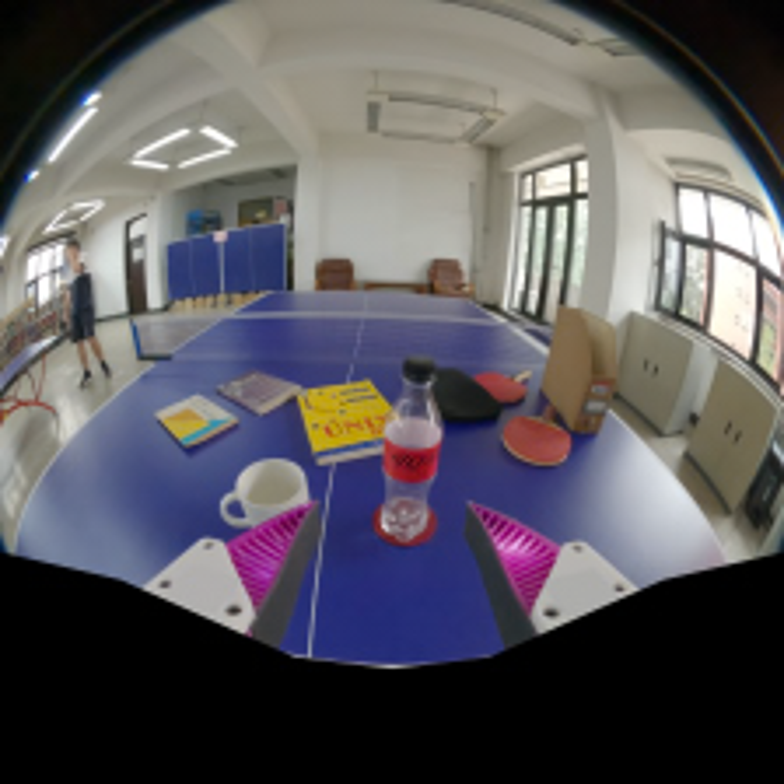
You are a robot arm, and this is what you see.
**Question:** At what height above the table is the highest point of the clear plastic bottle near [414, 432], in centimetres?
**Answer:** 24.1

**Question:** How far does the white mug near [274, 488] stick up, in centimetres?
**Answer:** 9.6

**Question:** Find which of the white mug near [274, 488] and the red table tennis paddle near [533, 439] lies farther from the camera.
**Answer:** red table tennis paddle

